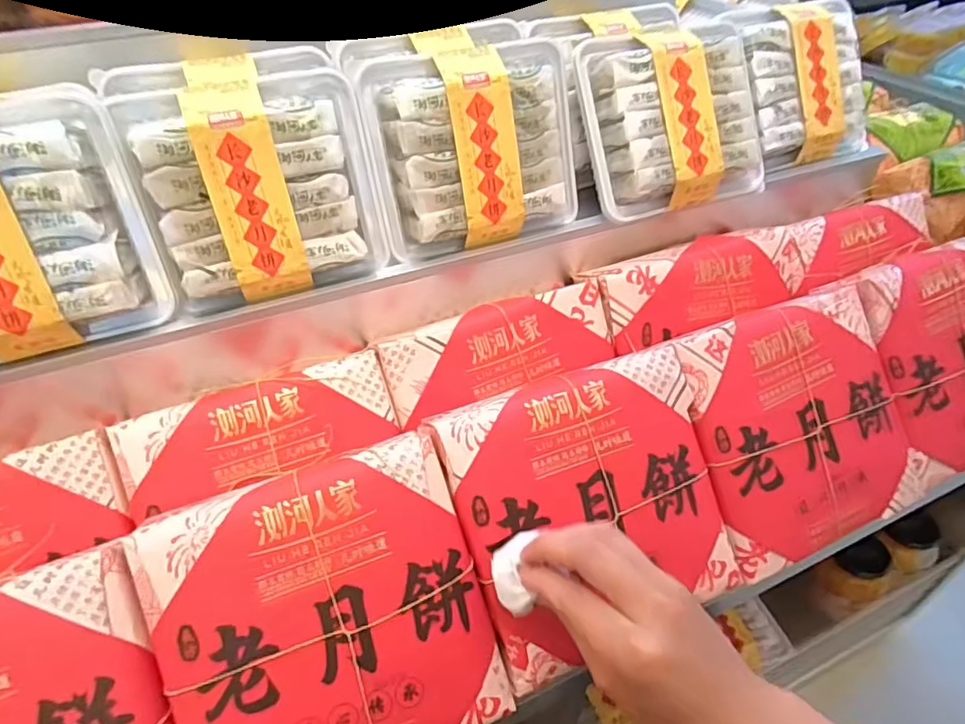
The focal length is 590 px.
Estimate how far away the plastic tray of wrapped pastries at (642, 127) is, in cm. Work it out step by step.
Edge pixels: (639, 33), (670, 210)
Actual size ≈ 15.7 cm
Apparent size = √((670 - 639)² + (210 - 33)²) = 180 px
Distance from the camera = focal length · actual size / apparent size = 590 · 15.7 / 180 = 51.5 cm
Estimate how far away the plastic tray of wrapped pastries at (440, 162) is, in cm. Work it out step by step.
Edge pixels: (371, 159), (569, 113)
Actual size ≈ 16.1 cm
Apparent size = √((569 - 371)² + (159 - 113)²) = 203 px
Distance from the camera = focal length · actual size / apparent size = 590 · 16.1 / 203 = 46.8 cm
